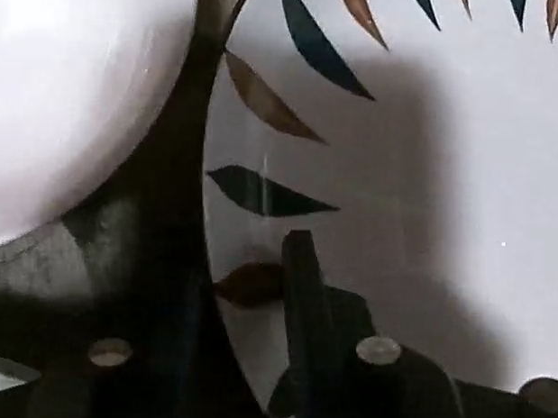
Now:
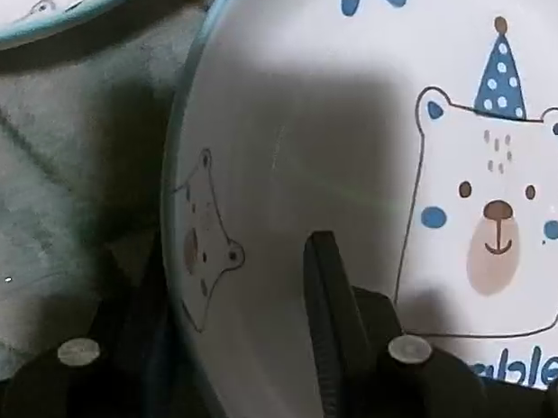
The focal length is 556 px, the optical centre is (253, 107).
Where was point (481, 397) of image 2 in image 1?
on the gripper
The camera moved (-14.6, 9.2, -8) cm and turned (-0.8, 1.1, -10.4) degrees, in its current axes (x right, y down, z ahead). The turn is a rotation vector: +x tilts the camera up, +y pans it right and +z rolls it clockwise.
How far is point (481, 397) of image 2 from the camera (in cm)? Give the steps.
Same point in image 1: it moves with the camera, so can't triangulate
Depth ≈ 6.4 cm
